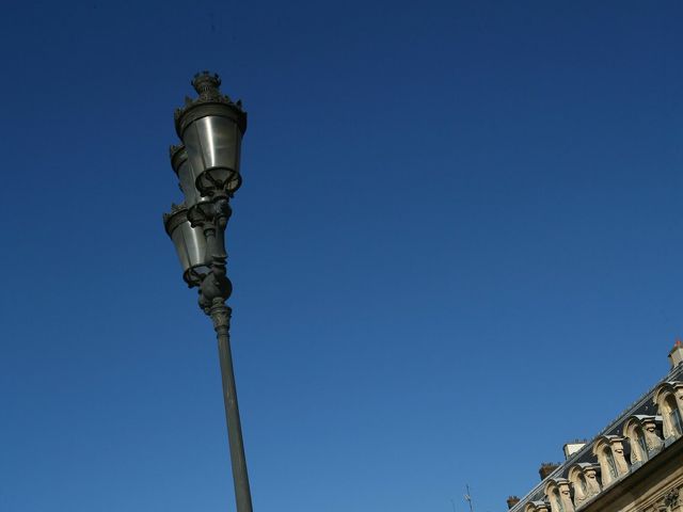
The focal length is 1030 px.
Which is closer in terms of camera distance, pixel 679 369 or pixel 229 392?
pixel 229 392

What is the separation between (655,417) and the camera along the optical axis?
51.3 m

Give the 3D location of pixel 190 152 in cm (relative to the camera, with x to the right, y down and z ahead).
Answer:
(-187, -129, 1272)

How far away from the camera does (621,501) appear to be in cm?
5297

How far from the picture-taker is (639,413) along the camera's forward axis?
5569 centimetres

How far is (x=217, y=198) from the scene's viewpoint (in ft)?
41.4

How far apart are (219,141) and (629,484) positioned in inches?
1749

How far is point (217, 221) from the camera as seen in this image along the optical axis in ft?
41.5

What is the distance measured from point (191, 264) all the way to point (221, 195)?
3.33 ft

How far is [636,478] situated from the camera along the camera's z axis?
51.4m

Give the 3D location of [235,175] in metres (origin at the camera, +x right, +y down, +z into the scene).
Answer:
(-1.32, -1.00, 12.75)

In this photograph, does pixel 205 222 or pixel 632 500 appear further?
pixel 632 500

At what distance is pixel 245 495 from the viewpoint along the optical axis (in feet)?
35.9

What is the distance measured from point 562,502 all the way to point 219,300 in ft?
167

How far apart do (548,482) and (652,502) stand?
38.5 ft

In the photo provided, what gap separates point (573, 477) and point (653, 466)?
9.04 meters

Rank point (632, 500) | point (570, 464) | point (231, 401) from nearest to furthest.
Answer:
point (231, 401)
point (632, 500)
point (570, 464)

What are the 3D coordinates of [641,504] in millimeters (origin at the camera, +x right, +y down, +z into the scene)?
(14893, 12300, 51031)

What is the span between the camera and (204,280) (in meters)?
12.6

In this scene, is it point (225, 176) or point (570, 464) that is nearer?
point (225, 176)

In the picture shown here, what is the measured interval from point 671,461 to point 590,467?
27.5ft

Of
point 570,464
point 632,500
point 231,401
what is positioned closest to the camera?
point 231,401

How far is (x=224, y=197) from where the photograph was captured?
12.6 m
